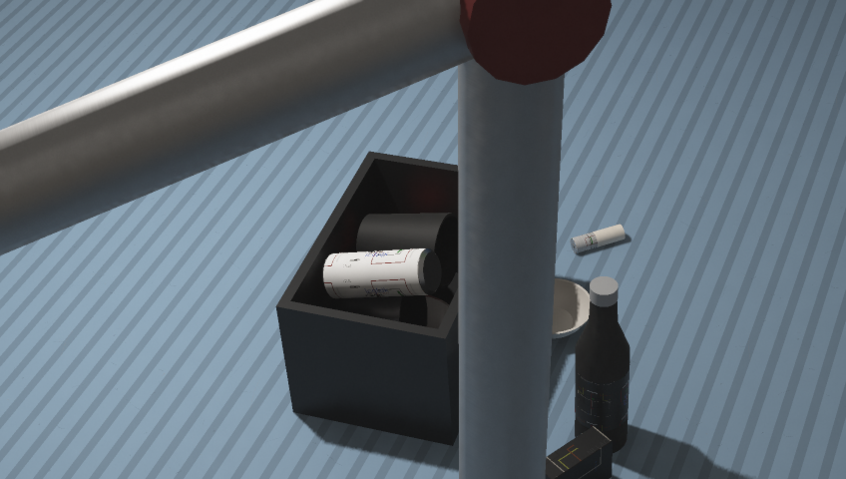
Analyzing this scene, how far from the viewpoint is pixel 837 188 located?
2111 mm

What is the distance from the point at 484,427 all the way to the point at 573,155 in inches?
40.20

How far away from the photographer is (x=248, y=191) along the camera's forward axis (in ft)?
7.17

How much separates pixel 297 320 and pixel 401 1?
812mm

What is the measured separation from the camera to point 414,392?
175.3cm

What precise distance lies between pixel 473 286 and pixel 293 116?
23.1cm

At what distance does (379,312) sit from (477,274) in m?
0.67

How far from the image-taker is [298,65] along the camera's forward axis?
0.97m

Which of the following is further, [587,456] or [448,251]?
[448,251]

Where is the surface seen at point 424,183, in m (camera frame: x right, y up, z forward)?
(0.002, 0.070, 1.939)

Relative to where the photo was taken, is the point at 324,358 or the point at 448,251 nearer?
the point at 324,358

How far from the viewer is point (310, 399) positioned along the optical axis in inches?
71.71

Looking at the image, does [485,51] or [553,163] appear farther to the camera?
[553,163]

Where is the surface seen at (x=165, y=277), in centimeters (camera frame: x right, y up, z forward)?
(-34.0, -5.1, 205.0)

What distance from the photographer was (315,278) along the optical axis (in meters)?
1.81

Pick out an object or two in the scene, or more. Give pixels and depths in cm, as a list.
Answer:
- bottle (603, 367): 167.7 cm
- can (381, 273): 176.6 cm

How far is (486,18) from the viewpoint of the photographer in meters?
0.96

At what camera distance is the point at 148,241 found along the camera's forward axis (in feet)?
6.92
